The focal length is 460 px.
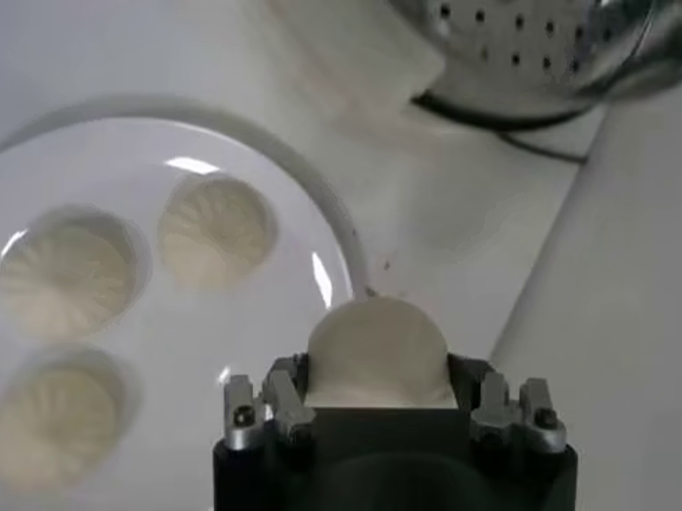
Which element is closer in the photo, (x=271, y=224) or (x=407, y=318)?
(x=407, y=318)

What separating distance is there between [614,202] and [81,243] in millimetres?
520

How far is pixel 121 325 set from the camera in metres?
0.35

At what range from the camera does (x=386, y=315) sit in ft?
0.75

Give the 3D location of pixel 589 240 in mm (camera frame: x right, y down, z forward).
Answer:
(272, -16, 493)

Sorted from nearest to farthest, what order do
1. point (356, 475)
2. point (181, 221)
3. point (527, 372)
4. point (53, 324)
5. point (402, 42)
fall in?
point (356, 475) < point (402, 42) < point (53, 324) < point (181, 221) < point (527, 372)

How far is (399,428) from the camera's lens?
156mm

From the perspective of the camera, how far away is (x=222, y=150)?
0.35m

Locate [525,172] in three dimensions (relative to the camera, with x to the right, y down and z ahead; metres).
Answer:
(0.189, -0.084, 0.465)

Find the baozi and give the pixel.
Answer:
(377,352)

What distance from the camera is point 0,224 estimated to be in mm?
321

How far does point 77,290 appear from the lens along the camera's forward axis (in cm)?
31.1

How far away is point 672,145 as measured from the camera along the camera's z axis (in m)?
0.53

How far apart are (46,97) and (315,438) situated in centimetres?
32.6

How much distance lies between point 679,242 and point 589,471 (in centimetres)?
29.1

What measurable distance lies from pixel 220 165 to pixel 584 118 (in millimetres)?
385

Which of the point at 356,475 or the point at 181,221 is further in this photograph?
the point at 181,221

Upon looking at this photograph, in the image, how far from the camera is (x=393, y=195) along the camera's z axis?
421 millimetres
